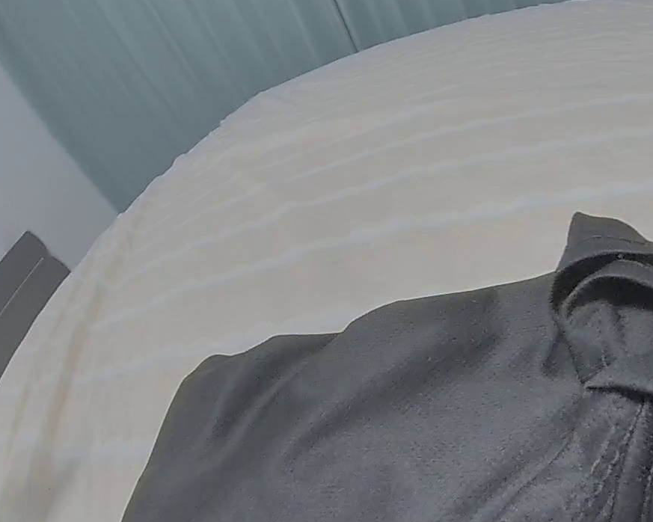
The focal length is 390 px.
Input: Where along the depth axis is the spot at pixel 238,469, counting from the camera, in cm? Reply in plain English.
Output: From the viewpoint of this photo, the spot at pixel 238,469 is 14.0 cm away.
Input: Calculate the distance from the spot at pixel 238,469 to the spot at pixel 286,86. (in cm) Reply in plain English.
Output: The estimated distance from the spot at pixel 286,86 to the spot at pixel 238,469 is 124.7 cm.
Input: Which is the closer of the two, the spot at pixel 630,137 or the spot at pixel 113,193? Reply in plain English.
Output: Out of the spot at pixel 630,137 and the spot at pixel 113,193, closest to the camera is the spot at pixel 630,137.
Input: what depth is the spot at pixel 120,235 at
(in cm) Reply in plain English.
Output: From the viewpoint of this photo, the spot at pixel 120,235 is 71.9 cm away.
